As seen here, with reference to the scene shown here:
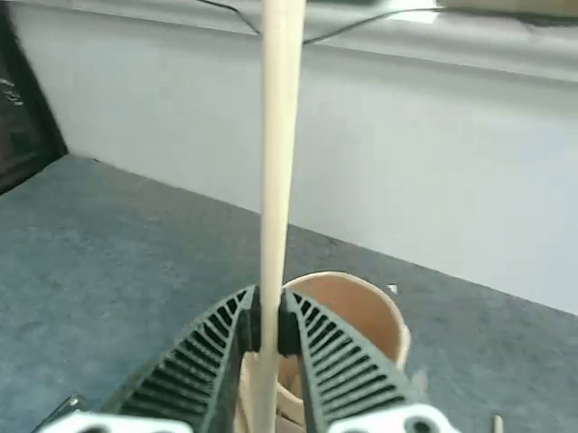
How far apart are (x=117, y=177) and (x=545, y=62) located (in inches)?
26.32

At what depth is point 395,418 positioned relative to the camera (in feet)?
0.236

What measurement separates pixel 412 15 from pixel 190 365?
31.4 cm

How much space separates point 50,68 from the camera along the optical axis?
1.890 ft

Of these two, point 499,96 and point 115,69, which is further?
point 115,69

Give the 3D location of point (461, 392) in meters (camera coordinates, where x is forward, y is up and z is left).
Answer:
(0.371, -0.160, -0.147)

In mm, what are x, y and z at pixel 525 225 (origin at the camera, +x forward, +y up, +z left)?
(408, -8, -224)

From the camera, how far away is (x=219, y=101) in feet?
1.590

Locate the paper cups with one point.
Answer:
(348, 306)

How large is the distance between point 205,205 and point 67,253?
201 millimetres

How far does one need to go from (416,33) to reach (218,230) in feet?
1.242

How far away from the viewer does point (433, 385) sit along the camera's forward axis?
379 millimetres

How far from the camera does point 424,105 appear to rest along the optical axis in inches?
14.87

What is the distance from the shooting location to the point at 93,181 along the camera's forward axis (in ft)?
2.376

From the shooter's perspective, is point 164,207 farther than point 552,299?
Yes

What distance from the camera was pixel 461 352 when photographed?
0.404 m

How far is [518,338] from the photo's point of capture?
411 millimetres
